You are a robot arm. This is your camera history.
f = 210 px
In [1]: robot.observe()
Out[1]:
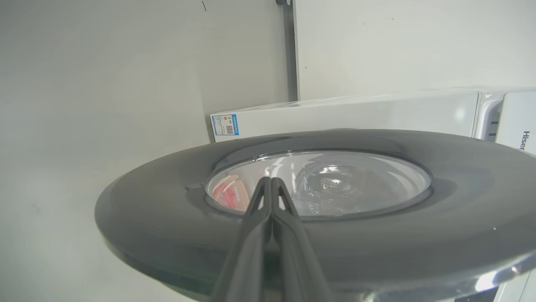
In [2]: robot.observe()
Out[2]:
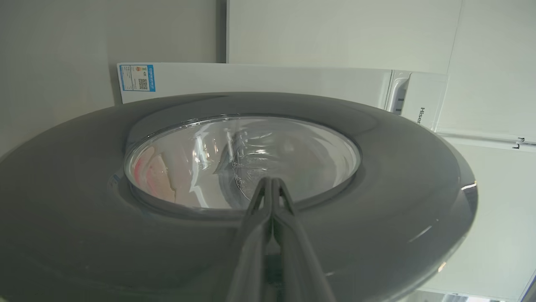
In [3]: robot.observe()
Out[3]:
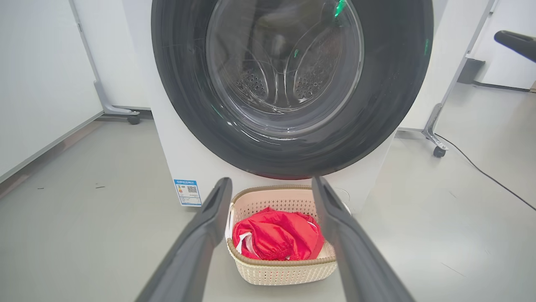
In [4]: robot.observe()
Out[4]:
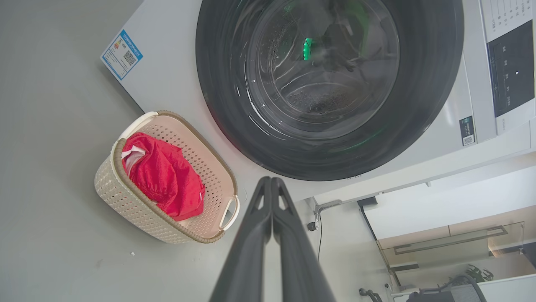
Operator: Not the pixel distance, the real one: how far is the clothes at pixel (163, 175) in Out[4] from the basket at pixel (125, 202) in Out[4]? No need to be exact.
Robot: 3 inches.
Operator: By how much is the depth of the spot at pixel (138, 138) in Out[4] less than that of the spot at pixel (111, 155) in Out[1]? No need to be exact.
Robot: 4 inches.
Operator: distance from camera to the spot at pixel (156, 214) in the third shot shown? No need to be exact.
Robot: 24 inches.
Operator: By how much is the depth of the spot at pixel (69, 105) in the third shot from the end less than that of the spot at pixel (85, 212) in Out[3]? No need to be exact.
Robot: 4 inches.
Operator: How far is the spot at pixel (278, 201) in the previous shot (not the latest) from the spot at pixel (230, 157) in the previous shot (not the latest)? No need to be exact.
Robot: 7 inches.
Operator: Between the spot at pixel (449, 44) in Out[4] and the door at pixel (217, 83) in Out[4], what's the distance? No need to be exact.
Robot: 16 inches.
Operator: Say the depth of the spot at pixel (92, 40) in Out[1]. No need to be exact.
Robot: 16 inches.
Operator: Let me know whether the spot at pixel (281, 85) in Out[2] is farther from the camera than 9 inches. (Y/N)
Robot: Y.
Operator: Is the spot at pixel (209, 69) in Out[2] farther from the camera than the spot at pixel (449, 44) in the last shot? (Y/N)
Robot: Y.
